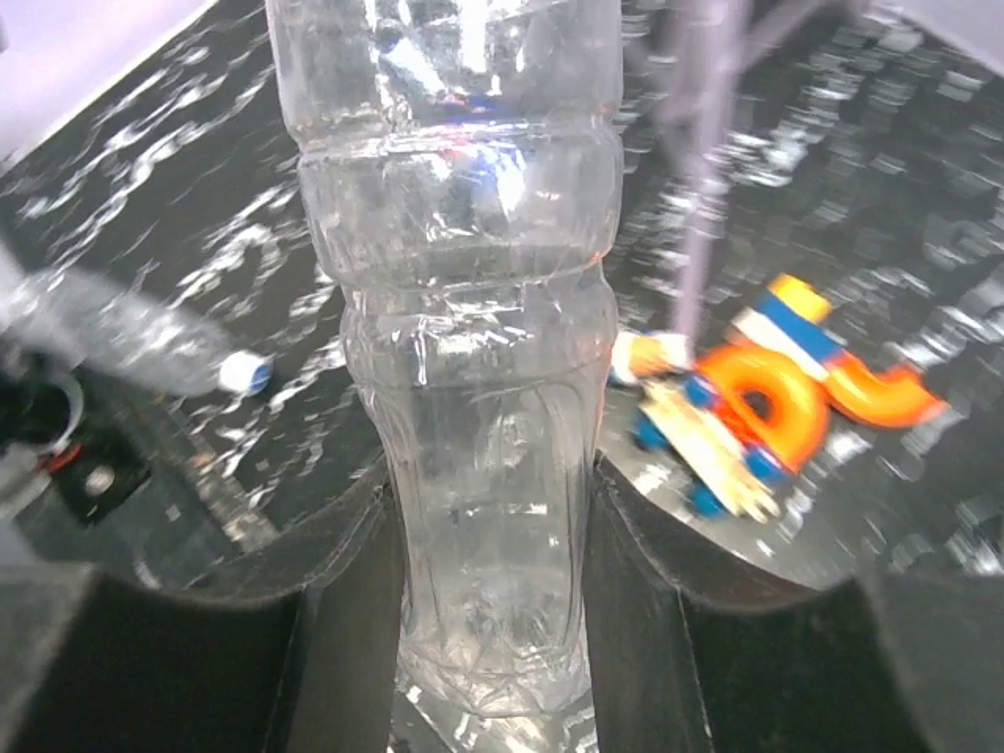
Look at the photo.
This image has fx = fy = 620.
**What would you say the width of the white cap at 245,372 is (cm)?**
3.9 centimeters

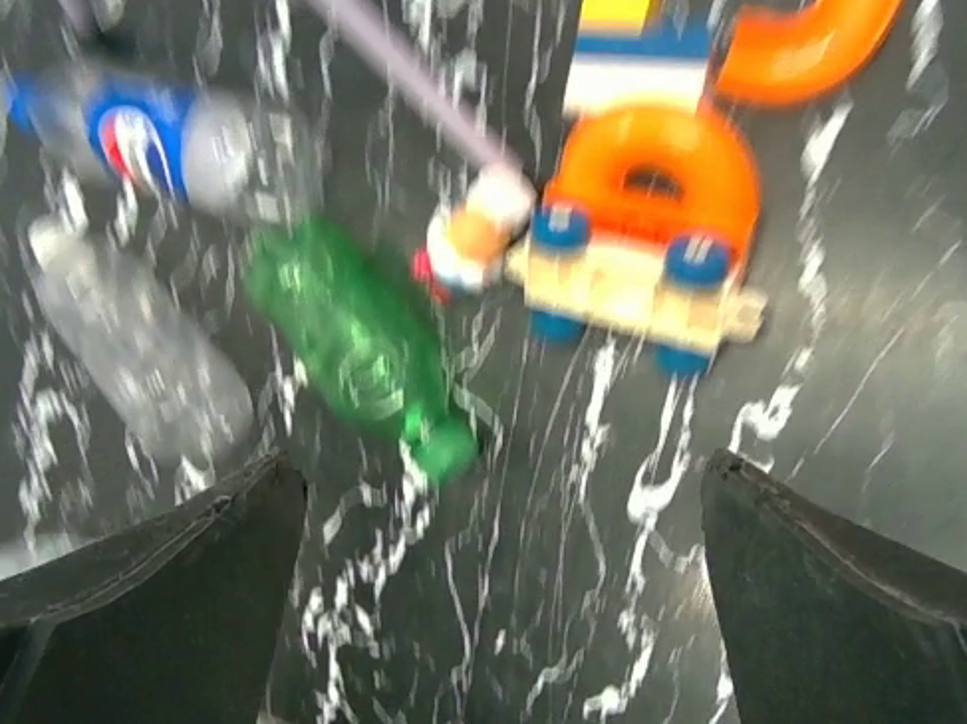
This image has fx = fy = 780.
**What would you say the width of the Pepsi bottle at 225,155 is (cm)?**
6.2 centimeters

